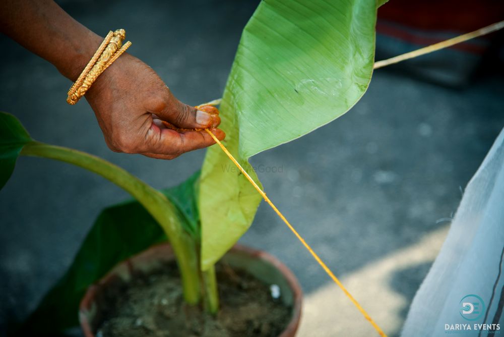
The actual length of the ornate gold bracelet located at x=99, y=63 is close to 67 mm.
